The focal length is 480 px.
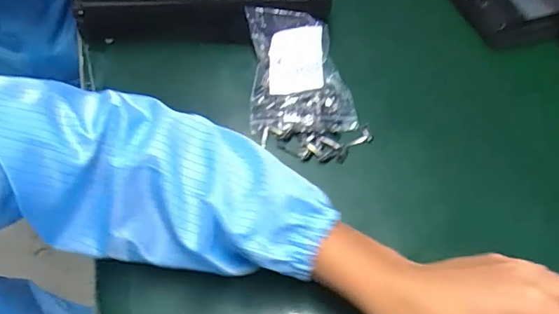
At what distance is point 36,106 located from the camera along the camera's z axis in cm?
29.9

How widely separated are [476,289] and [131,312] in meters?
0.240

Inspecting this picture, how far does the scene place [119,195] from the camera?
0.318m

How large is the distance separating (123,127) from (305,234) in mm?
138

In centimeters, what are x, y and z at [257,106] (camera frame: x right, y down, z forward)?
(-2.0, -4.7, 44.9)

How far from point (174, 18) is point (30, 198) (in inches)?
9.67

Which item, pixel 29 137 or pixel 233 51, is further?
pixel 233 51

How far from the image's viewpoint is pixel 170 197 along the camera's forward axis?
0.314 meters

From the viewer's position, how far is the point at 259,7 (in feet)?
1.541

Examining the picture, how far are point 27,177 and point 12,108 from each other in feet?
0.133

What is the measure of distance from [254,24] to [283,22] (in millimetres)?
30

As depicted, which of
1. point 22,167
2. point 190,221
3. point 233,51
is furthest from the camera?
point 233,51

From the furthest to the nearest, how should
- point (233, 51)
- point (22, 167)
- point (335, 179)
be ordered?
1. point (233, 51)
2. point (335, 179)
3. point (22, 167)

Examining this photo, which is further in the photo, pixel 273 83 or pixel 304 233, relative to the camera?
pixel 273 83

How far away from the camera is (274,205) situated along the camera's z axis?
0.306 meters

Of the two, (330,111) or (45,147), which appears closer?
(45,147)

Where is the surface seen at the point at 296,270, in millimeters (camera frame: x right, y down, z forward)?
(11, 74, 315)

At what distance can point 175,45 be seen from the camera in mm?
501

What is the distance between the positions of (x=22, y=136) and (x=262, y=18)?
0.263 m

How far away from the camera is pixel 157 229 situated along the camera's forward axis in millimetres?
330

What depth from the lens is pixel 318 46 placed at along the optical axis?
446 millimetres

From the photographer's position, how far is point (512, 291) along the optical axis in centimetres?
27.2

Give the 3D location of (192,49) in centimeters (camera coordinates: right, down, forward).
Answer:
(-8.9, -11.2, 50.1)
